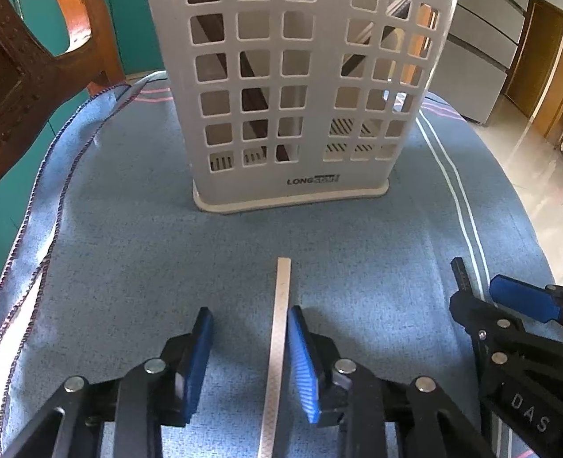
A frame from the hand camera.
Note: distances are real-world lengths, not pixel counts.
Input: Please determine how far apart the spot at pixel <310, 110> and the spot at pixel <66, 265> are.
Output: 15.7 centimetres
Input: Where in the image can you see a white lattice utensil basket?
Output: <295, 74>
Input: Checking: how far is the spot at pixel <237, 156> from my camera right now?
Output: 13.7 centimetres
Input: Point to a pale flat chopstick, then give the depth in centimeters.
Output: <279, 340>, 12.0 centimetres
